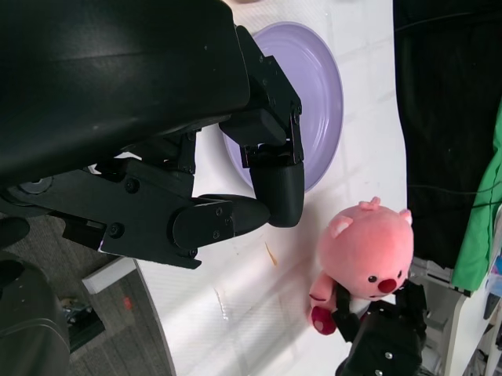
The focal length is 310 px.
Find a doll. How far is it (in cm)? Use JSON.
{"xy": [369, 251], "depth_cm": 36.4}
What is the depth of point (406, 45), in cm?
78.4
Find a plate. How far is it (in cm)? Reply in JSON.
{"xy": [314, 78], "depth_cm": 40.7}
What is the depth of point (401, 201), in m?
0.708
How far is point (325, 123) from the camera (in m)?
0.434
